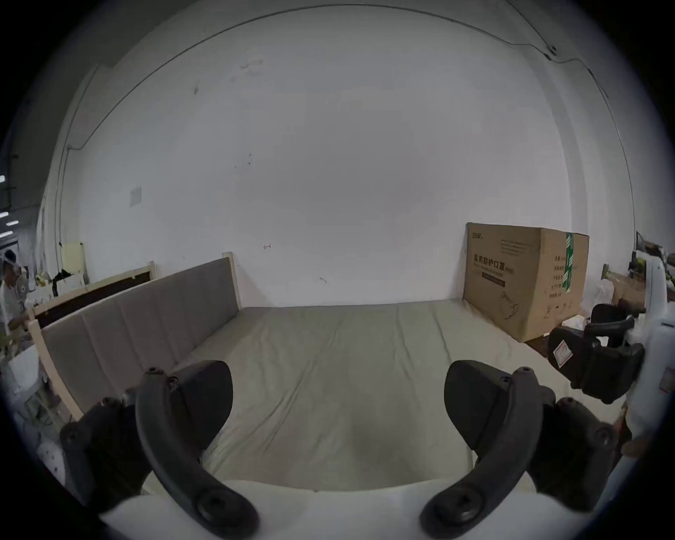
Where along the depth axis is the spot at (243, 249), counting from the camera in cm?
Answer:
118.2 cm from the camera.
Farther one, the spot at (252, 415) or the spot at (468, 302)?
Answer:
I think the spot at (468, 302).
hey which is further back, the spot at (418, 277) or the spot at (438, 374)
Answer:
The spot at (418, 277) is further.
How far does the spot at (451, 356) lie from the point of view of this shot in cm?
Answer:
Close to 62.6 cm.
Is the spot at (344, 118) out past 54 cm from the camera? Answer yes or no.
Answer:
Yes.
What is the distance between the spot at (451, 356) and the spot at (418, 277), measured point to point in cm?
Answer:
I'd say 61.0 cm.
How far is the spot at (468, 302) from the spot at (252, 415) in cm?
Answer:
Straight line: 127.0 cm.
